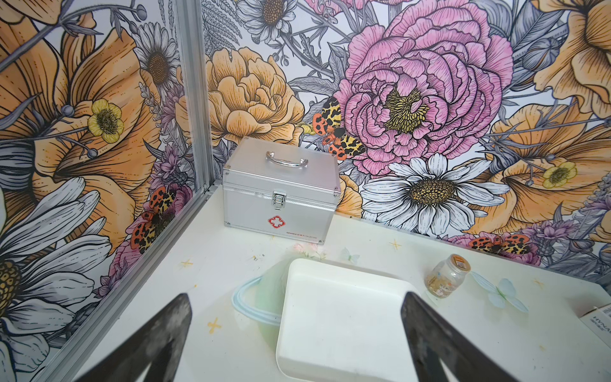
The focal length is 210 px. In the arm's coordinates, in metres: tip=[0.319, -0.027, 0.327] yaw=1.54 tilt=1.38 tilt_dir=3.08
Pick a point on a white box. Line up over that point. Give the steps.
White box: pixel (343, 318)
Spot straight below the gripper: below the image
Gap right in the image ≈ 0.137 m
Gap up in the image ≈ 0.133 m
Image right, in the arm's axes = (cos(yaw), sin(yaw)) = (cos(1.54), sin(1.54)) = (0.031, 1.000)
Image up, in the arm's axes = (-sin(yaw), cos(yaw)) = (-1.000, 0.031)
Move = gap right × image right + gap up × image up = 0.137 × (0.031, 1.000) + 0.133 × (-1.000, 0.031) = (-0.129, 0.141) m
New position = tip + move = (0.319, -0.027) + (-0.129, 0.141) = (0.190, 0.114) m
Length of the move = √((-0.129)² + 0.141²) = 0.191 m
Lined up before moving (within 0.02 m)? 0.191 ≥ 0.02, so no
